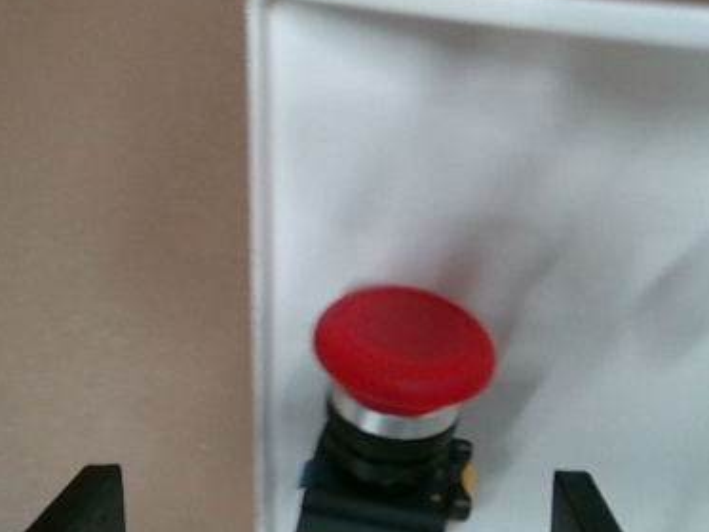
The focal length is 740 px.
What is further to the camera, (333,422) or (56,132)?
(56,132)

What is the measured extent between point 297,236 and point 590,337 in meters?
0.074

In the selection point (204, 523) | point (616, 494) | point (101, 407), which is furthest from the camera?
point (204, 523)

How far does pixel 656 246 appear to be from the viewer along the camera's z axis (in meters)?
0.161

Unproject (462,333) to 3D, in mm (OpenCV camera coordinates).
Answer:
(25, 15, 167)

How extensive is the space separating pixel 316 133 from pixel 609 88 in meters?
0.062

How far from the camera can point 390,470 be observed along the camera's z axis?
171mm

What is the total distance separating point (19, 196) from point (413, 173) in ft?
0.804

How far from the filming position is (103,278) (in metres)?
0.354

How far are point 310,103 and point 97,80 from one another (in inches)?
7.55

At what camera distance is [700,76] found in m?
0.139

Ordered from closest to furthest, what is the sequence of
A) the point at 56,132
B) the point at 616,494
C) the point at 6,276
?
the point at 616,494, the point at 56,132, the point at 6,276

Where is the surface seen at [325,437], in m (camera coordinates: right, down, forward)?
(-0.007, 0.041, 0.178)

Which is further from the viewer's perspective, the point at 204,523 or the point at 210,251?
the point at 204,523

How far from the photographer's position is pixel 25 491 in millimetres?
418

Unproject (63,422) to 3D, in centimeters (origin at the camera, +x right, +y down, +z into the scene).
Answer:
(-15.1, 8.1, 39.4)

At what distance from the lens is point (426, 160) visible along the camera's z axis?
0.159 meters

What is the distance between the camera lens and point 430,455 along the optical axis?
0.562ft

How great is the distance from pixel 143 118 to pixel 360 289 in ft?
0.604

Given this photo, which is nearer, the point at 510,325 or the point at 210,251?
the point at 510,325

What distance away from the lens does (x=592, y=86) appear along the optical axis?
0.144 m

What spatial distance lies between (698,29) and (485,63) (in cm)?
5.3

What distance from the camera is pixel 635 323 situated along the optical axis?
17.1cm
